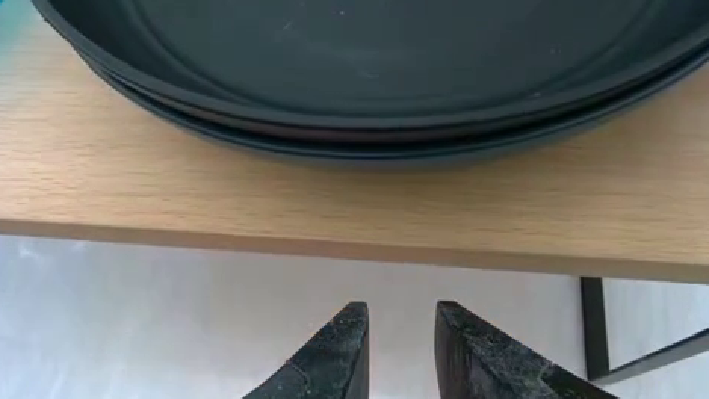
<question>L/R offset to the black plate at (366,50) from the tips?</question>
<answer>I'd say 0.008 metres left.</answer>
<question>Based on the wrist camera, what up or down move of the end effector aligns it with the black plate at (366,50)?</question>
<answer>Target offset 0.060 metres up.</answer>
